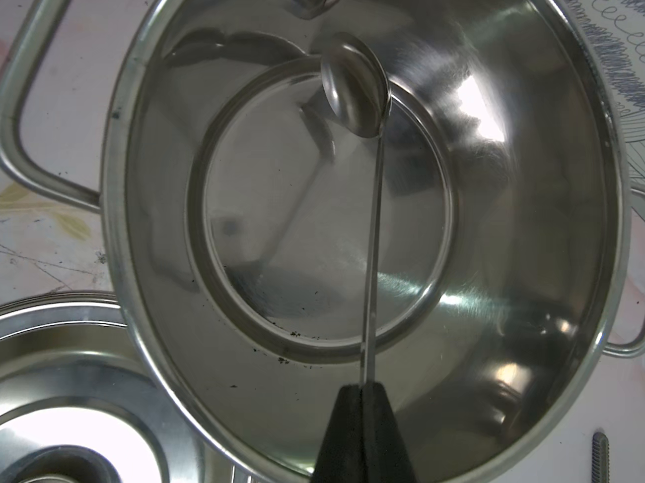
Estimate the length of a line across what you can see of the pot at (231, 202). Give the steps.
Actual size: about 25.4 cm
Edges: (126, 317), (559, 0)
Size in the image = sqrt((559 - 126)^2 + (317 - 0)^2) = 537 px
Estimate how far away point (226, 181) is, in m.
0.282
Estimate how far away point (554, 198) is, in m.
0.237
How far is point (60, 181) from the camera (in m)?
0.113
